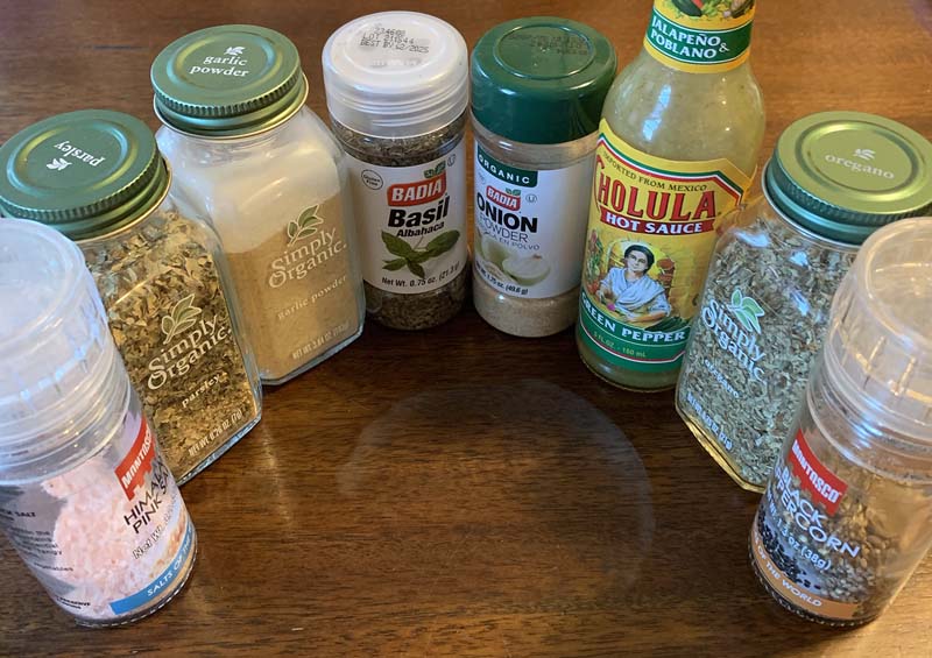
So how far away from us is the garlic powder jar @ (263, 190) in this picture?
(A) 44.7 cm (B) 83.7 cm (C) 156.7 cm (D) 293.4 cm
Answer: (A)
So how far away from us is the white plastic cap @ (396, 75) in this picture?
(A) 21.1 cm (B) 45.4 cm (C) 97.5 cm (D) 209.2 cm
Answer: (B)
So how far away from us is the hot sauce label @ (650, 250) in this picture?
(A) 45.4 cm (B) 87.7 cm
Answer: (A)
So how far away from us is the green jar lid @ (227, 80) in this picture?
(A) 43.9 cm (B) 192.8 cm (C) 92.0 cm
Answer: (A)
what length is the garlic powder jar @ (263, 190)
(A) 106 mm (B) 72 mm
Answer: (A)
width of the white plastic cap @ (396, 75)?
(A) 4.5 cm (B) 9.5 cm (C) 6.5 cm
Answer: (A)
